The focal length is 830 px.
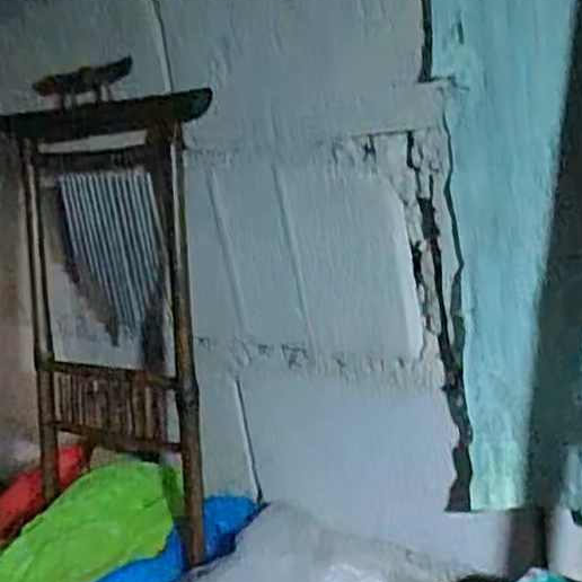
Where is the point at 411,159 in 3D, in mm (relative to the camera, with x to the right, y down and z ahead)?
(104, -113, 723)

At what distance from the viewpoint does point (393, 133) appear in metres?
0.749

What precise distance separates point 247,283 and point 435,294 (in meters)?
0.315

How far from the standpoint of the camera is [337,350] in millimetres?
875

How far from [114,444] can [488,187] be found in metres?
0.654

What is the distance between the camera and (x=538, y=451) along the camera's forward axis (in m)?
0.701

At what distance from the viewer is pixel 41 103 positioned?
104.8cm

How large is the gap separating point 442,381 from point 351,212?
18.8 centimetres

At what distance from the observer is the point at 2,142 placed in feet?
4.194

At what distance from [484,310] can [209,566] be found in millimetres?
407

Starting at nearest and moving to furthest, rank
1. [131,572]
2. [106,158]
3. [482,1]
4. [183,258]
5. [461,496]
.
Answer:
[482,1] → [461,496] → [131,572] → [106,158] → [183,258]

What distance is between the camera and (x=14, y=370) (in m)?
1.534

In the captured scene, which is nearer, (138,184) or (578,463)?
(578,463)

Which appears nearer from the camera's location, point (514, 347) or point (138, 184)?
point (514, 347)

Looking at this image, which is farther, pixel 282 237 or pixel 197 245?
pixel 197 245

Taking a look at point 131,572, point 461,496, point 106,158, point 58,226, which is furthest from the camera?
point 58,226

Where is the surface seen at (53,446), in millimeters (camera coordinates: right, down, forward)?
(-325, 214, 1164)

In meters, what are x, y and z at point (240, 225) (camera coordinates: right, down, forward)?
(-0.055, -0.074, 0.954)

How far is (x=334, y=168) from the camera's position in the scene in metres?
0.794

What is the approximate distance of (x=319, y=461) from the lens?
966 mm

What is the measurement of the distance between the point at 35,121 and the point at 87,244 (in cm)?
17.4

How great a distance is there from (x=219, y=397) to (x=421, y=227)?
0.385 metres

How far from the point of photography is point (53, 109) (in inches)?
42.09
